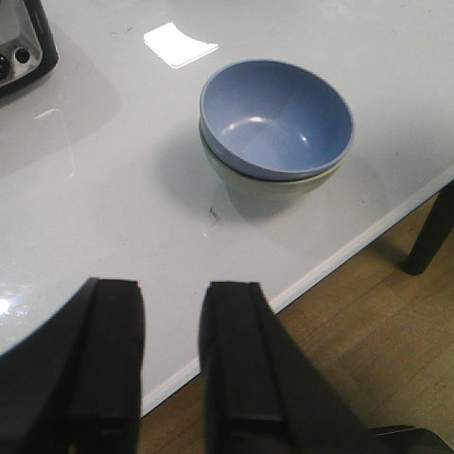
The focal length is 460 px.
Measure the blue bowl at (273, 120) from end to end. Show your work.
Actual span ≈ 13.3 cm
Edge pixels: (200, 120), (352, 120)
Span in pixels = 352 - 200 = 152 px
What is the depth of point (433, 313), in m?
1.143
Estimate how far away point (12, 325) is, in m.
0.371
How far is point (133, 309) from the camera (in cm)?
10.1
